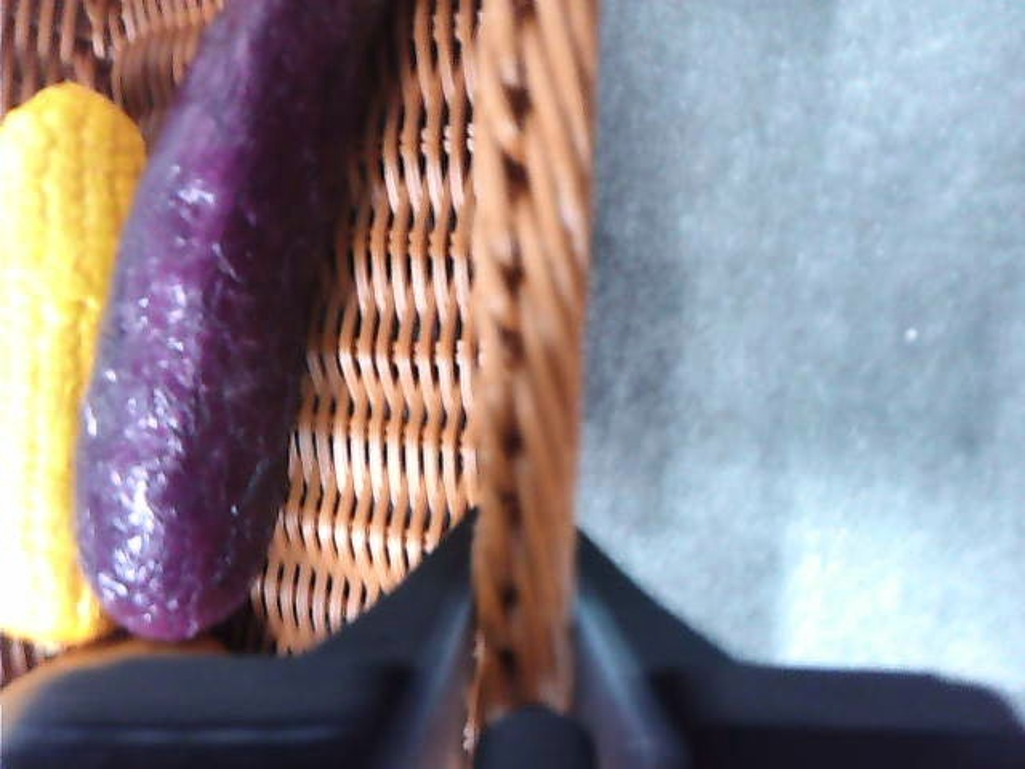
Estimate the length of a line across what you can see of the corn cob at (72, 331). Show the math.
True size ≈ 13.2 cm
Opposite edges: (72, 84), (72, 646)
Size in pixels = 646 - 84 = 562 px
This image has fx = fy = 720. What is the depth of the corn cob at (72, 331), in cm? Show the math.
Distance from the camera = focal length · true size / size in pixels = 720 · 13.2 / 562 = 16.9 cm
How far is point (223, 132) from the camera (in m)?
0.138
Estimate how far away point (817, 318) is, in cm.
14.2
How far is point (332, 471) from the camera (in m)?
0.178
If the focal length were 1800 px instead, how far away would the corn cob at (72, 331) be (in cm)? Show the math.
Distance from the camera = focal length · true size / size in pixels = 1800 · 13.2 / 562 = 42.3 cm
